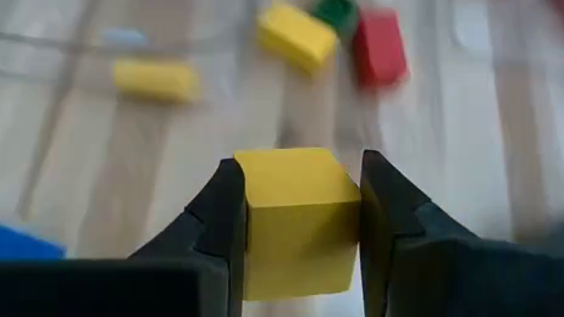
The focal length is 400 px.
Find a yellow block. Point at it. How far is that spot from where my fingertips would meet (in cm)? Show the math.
Where the fingertips would meet: pixel (277, 179), depth ≈ 10.9 cm
Yellow block: pixel (297, 218), depth ≈ 9.3 cm
Ahead = object depth − fingertip depth = 9.3 − 10.9 = -1.6 cm
Right of the fingertips ≈ 0.3 cm
Down from the fingertips ≈ 0.7 cm
Straight-line distance = √(ahead² + right² + down²) = √((-1.6)² + 0.3² + 0.7²) = 1.8 cm
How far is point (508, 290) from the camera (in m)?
0.038
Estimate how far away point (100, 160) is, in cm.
31.1
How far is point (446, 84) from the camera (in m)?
0.327
